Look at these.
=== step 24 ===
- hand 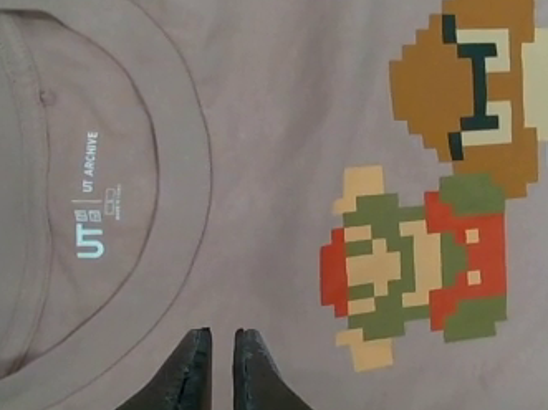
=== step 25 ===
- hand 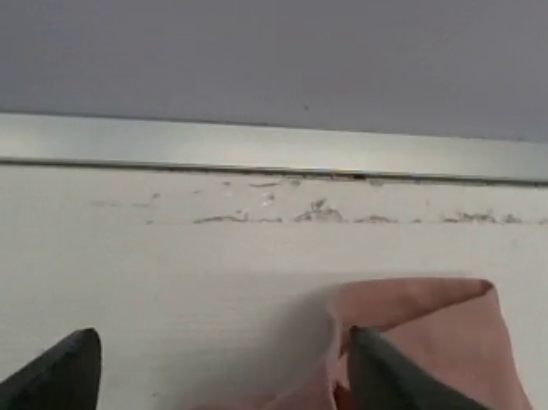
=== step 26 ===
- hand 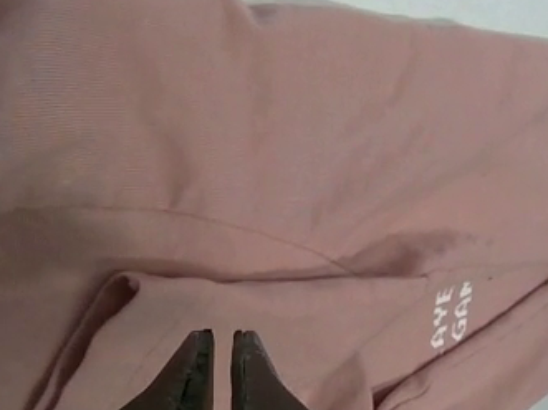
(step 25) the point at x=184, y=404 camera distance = 24 cm
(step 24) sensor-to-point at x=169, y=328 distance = 28 cm
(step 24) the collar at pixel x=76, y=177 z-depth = 27 cm
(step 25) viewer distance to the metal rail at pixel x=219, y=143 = 27 cm
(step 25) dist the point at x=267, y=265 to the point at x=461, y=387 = 9 cm
